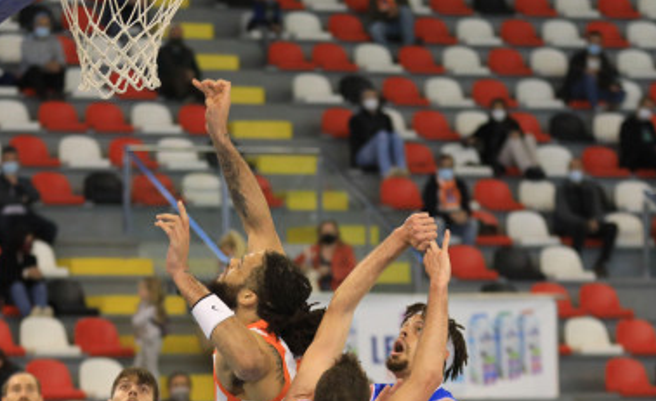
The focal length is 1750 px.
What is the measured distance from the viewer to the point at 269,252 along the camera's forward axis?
7164 mm

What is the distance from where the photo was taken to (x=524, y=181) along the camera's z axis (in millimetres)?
20321

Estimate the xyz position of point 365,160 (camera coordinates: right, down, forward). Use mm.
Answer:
(420, -449, 19692)

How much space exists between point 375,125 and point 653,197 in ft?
10.6

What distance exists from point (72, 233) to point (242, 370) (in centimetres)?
1172

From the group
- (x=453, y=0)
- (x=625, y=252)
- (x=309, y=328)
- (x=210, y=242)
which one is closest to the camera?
(x=309, y=328)

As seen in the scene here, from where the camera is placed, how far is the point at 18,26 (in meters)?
21.2

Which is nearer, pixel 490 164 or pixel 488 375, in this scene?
pixel 488 375

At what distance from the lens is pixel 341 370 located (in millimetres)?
6077

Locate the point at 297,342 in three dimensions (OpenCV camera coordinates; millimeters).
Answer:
(-123, 575, 7042)

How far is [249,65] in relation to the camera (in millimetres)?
21841

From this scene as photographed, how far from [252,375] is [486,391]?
31.6 feet

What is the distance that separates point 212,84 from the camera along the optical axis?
7.83 meters

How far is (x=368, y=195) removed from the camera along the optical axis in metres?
19.4

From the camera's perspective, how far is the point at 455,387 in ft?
52.5

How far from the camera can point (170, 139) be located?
1951 centimetres

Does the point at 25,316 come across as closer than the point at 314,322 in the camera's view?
No

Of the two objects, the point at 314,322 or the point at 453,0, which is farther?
the point at 453,0

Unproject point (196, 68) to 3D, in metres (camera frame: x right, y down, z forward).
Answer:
(-1.51, -1.52, 20.13)

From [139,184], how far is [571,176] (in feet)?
17.0

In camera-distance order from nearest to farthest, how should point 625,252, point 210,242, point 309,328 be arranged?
point 309,328 → point 210,242 → point 625,252

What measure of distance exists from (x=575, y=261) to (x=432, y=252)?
12.7 m

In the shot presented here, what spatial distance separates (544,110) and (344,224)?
5923 millimetres
